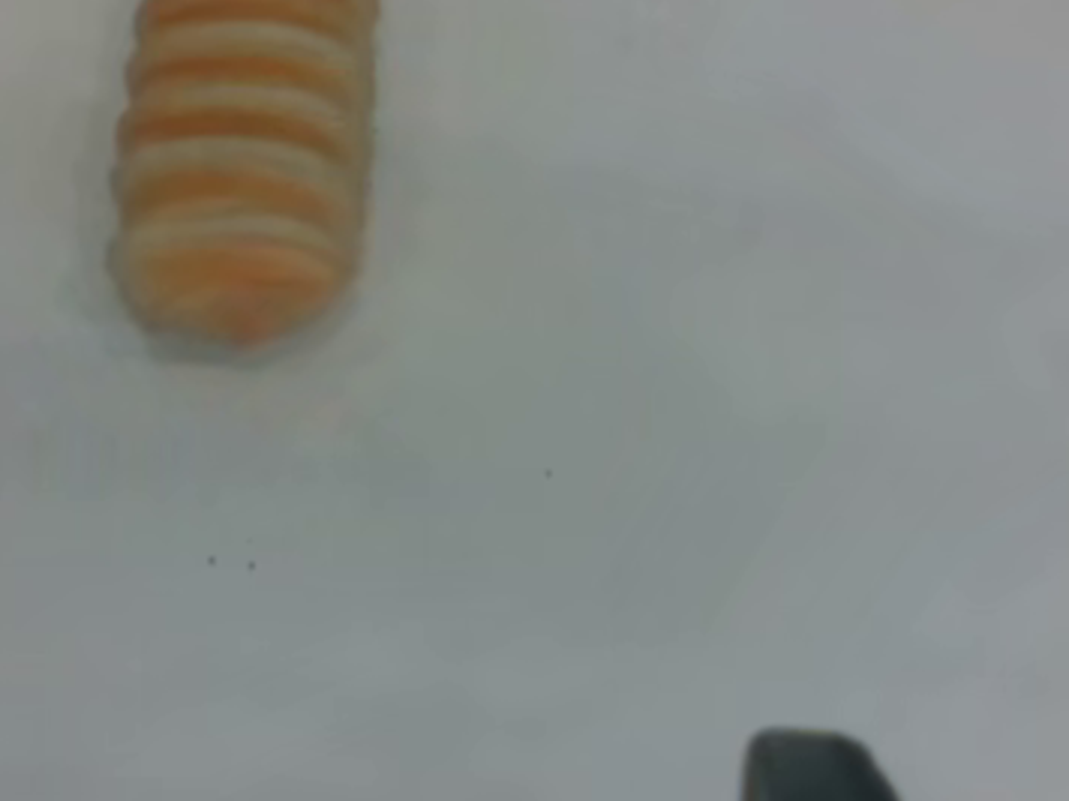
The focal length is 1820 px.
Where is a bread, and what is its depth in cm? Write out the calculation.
Pixel: (250, 76)
Edges: (129, 88), (369, 102)
Size in pixels = sqrt((369 - 129)^2 + (102 - 88)^2) = 240 px
True size: about 6.3 cm
Distance from the camera = focal length * true size / size in pixels = 1820 * 6.3 / 240 = 47.8 cm
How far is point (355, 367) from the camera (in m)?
0.477
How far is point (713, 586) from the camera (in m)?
0.456
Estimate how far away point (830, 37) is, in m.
0.534
